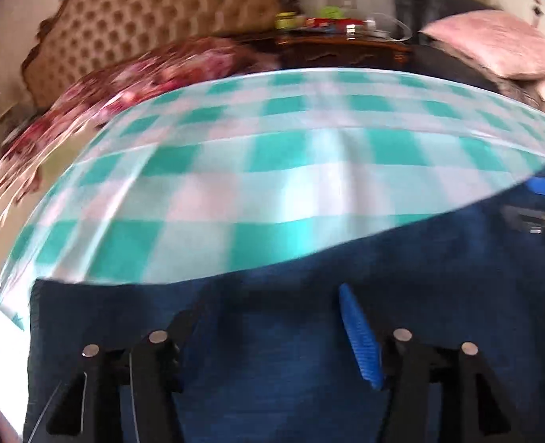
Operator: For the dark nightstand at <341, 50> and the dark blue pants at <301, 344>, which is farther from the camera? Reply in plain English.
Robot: Comparing how far the dark nightstand at <341, 50> and the dark blue pants at <301, 344> are from the camera, the farther is the dark nightstand.
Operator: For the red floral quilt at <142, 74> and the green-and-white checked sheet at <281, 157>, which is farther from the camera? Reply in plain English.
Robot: Comparing how far the red floral quilt at <142, 74> and the green-and-white checked sheet at <281, 157> are from the camera, the farther is the red floral quilt.
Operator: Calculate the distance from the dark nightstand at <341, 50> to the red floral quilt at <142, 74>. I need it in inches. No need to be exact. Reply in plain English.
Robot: As the crow flies, the dark nightstand at <341, 50> to the red floral quilt at <142, 74> is 31 inches.
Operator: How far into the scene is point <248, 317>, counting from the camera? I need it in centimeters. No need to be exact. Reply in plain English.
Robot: Looking through the camera, point <248, 317> is about 12 centimeters away.
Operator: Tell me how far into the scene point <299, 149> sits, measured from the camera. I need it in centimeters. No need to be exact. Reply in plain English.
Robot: Point <299, 149> appears at a camera distance of 21 centimeters.
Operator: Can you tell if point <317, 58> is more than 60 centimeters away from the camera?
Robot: Yep
